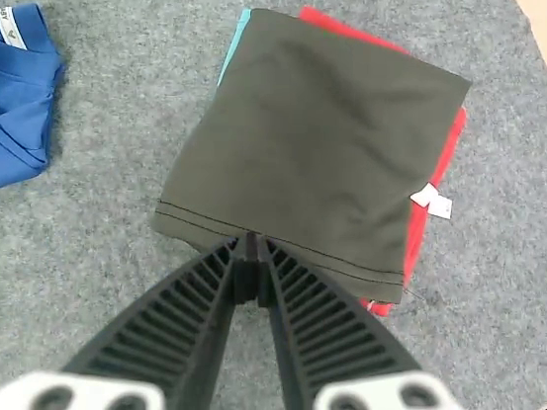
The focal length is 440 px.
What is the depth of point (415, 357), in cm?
32.7
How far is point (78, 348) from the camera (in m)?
0.282
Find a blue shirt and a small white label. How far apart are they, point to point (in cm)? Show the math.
Blue shirt: at (9, 81), depth ≈ 30.2 cm
Small white label: at (4, 15), depth ≈ 30.6 cm
Gap across the image ≈ 4.7 cm
Depth gap = 30.6 − 30.2 = 0.4 cm
Straight-line distance = √(gap across the image² + depth gap²) = √(4.7² + 0.4²) = 4.7 cm
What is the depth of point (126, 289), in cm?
29.6
